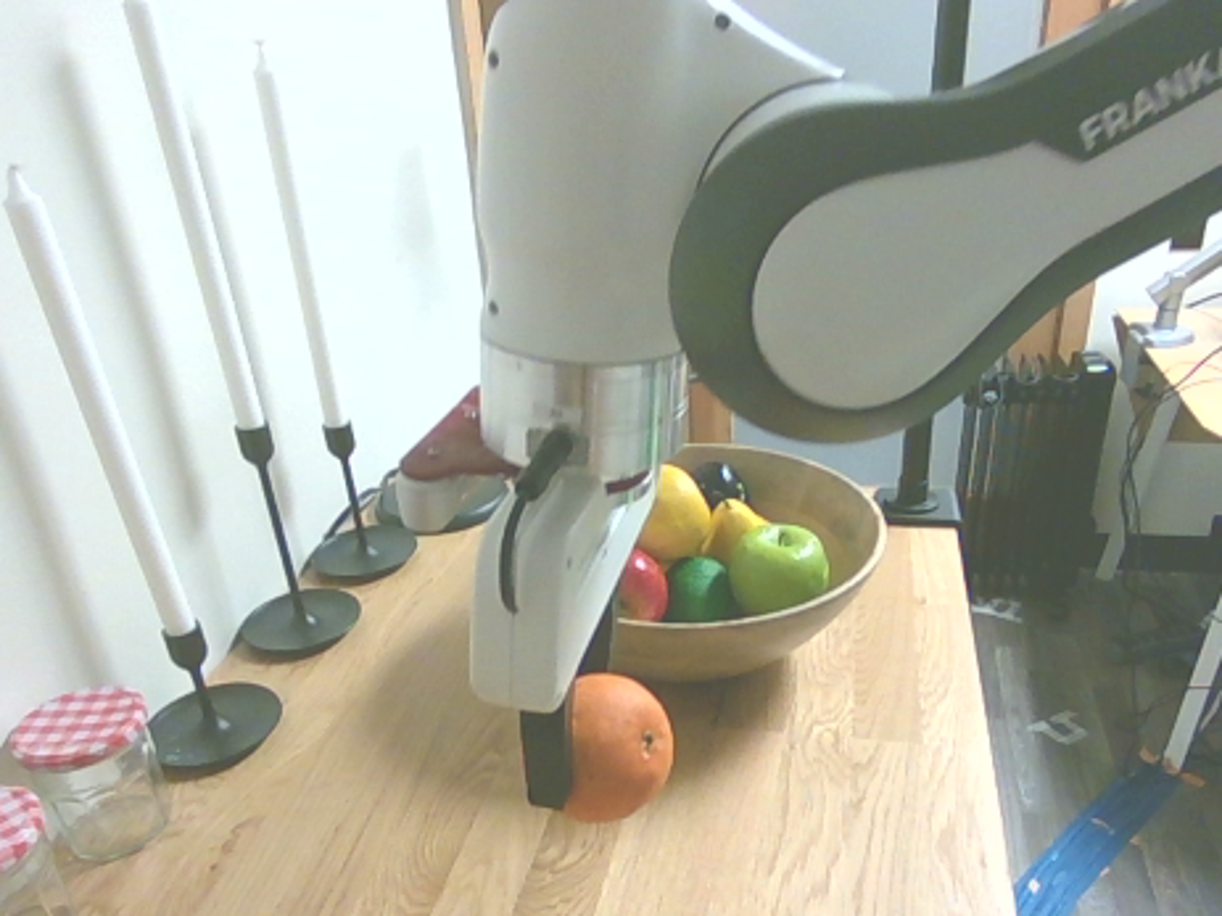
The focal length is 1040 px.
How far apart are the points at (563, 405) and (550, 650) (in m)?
0.10
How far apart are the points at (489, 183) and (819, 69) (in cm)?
12.3
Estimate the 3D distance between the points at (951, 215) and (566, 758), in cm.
30.2
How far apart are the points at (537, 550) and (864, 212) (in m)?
0.16
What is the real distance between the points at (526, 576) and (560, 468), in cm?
5.2
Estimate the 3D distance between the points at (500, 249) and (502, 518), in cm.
10.1
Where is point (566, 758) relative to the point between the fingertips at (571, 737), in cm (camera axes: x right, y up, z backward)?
-0.1, -0.3, 4.8
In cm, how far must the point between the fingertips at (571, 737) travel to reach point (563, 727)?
6.4
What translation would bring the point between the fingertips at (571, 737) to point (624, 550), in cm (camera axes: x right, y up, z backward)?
2.7, 9.6, 4.4
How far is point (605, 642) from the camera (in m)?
0.54
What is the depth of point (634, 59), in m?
0.34
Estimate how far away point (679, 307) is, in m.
0.32
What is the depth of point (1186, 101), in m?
0.27
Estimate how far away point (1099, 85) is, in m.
0.27
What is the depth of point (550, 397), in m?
0.40
